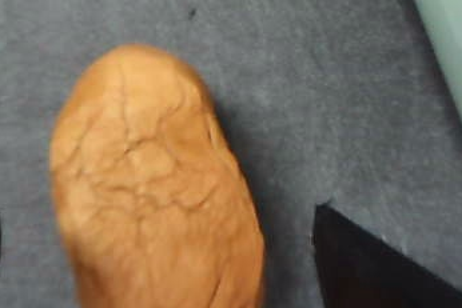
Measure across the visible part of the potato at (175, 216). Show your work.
Physical size ≈ 4.9 cm
Endpoints: (62, 247), (251, 197)
Apparent size = √((251 − 62)² + (247 − 197)²) = 196 px
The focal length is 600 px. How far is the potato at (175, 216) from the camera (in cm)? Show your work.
Distance = focal length × physical size ÷ apparent size = 600 × 4.9 ÷ 196 = 15.0 cm
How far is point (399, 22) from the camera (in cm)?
21.6
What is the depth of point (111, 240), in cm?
14.4
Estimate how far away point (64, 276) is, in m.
0.184
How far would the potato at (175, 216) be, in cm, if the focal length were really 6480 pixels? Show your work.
Distance = focal length × physical size ÷ apparent size = 6480 × 4.9 ÷ 196 = 162.0 cm
